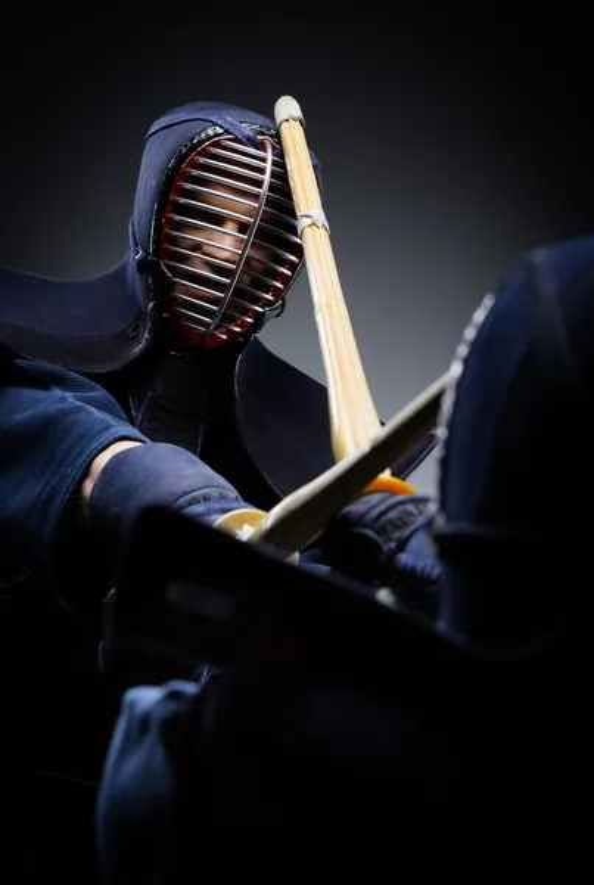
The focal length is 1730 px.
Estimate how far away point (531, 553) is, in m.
1.271
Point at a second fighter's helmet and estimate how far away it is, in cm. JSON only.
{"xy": [217, 221], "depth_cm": 209.3}
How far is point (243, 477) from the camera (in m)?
2.194
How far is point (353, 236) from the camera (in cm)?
264.9
